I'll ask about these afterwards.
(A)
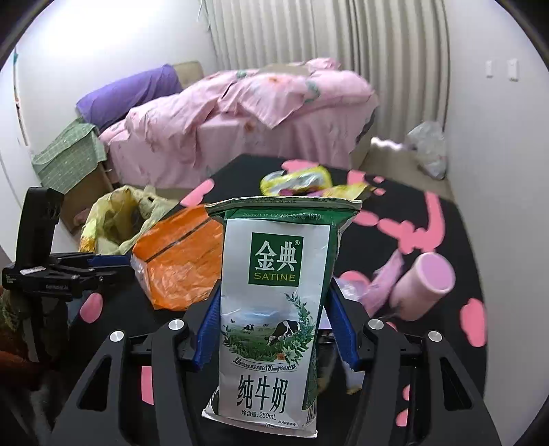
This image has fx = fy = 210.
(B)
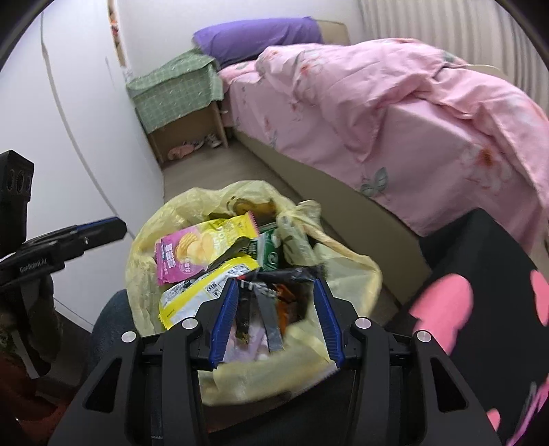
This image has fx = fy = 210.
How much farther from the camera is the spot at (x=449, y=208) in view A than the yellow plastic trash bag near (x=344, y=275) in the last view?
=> 0.136 m
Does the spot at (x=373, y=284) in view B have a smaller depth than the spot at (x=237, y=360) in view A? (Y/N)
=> N
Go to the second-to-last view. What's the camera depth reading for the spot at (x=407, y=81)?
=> about 1.309 m
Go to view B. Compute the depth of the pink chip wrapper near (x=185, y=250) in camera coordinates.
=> about 0.227 m
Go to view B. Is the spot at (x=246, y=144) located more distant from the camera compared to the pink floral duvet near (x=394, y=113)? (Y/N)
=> Y
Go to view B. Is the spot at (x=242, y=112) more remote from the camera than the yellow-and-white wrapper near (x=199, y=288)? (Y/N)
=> Y
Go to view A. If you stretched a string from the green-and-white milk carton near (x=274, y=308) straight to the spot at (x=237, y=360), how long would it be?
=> about 0.033 m
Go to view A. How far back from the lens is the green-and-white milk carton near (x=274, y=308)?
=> about 0.093 m
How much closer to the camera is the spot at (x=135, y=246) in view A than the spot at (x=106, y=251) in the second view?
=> 0.174 m
